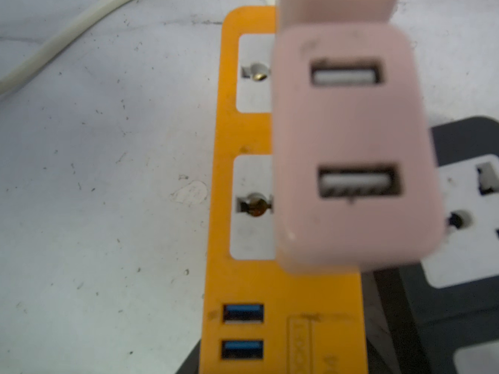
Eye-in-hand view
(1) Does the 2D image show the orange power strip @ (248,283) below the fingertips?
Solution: No.
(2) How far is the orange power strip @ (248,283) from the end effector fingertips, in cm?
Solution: Roughly 3.8 centimeters.
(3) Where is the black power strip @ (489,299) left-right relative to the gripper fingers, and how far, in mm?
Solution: My estimate is 61 millimeters right.
